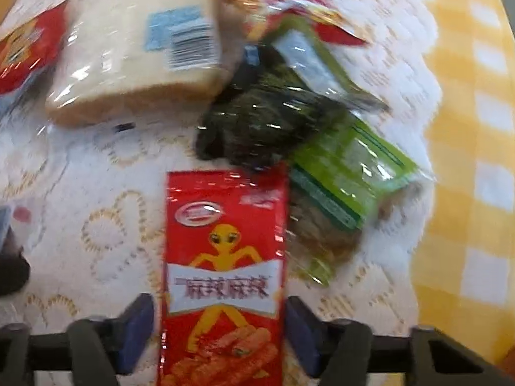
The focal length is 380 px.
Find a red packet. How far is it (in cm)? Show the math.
Position in the image: (224, 244)
Edges: (163, 283), (283, 286)
Apparent size = √((283 - 163)² + (286 - 283)²) = 120 px
Actual size ≈ 5.5 cm
Depth = focal length × actual size / apparent size = 380 × 5.5 / 120 = 17.4 cm
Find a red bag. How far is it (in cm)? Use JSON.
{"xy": [27, 50], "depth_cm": 20.8}
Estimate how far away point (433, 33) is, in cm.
21.6
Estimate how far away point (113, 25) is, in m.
0.213
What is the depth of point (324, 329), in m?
0.095
